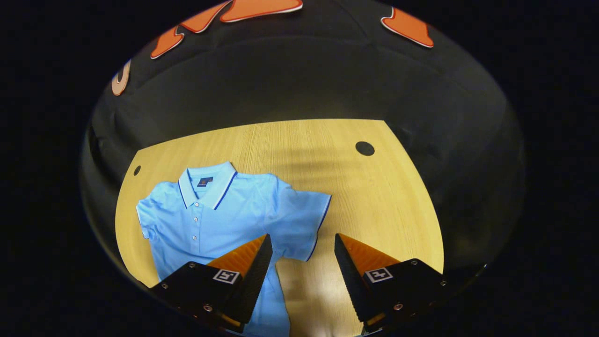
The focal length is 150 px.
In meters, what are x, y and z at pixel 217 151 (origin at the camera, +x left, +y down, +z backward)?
(0.221, -0.062, -0.355)

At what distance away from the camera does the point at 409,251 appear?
0.186 m

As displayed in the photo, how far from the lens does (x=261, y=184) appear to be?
0.281 m

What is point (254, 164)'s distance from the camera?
0.325 metres

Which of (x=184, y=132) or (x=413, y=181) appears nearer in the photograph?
(x=413, y=181)

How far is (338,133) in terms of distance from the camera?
0.376 meters

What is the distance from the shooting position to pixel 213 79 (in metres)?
0.231

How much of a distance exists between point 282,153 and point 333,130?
0.159m

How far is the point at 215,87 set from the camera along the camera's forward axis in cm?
25.5

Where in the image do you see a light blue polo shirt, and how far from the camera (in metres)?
(220, 220), 0.239 metres

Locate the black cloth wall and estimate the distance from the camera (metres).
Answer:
(299, 79), 0.269 metres

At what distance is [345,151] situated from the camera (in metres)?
0.338

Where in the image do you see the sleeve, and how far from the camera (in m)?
(299, 220), 0.245 m

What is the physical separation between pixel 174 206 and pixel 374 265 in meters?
0.398

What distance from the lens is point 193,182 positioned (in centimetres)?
29.3

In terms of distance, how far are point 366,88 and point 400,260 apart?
42.5cm

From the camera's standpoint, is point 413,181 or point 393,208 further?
point 413,181

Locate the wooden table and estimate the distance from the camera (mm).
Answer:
(374,196), 265 mm

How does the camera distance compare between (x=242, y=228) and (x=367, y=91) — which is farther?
(x=367, y=91)

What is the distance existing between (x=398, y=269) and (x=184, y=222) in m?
0.362

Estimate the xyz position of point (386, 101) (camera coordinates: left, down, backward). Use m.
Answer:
(-0.236, -0.221, -0.318)
